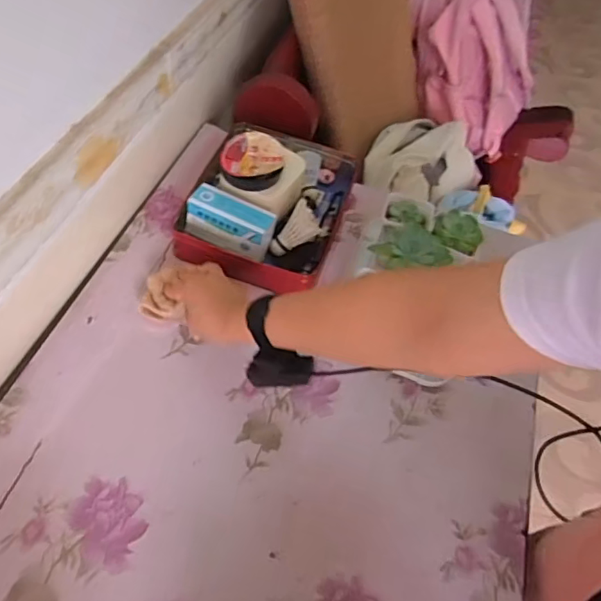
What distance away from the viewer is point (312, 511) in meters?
0.616

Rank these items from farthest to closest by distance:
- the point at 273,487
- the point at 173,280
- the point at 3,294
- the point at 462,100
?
the point at 462,100 > the point at 173,280 > the point at 273,487 > the point at 3,294

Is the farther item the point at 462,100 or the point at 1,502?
the point at 462,100

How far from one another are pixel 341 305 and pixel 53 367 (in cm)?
36.2

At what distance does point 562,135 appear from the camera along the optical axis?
4.335ft

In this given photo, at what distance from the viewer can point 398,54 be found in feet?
3.527

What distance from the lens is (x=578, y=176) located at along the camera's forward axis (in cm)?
209.0

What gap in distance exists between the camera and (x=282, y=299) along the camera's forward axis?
1.760 feet

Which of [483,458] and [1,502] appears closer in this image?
[1,502]

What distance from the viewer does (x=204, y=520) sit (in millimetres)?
598

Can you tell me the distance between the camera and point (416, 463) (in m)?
0.658

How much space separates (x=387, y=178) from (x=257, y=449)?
66.0 centimetres

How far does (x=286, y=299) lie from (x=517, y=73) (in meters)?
1.137

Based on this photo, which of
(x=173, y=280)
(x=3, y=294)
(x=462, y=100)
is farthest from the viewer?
(x=462, y=100)

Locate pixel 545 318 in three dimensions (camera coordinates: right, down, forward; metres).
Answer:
(0.143, 0.009, 0.329)

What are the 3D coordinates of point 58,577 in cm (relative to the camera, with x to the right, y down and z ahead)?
(-23.8, 26.8, 55.1)

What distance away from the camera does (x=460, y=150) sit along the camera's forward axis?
1185mm

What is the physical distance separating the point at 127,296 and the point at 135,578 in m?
0.321

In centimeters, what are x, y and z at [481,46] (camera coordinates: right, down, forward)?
(41.1, -58.2, 120.0)

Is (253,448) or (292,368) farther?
(253,448)

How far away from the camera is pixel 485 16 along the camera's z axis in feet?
3.879

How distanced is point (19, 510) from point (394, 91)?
1002mm

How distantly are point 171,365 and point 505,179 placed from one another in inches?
43.31
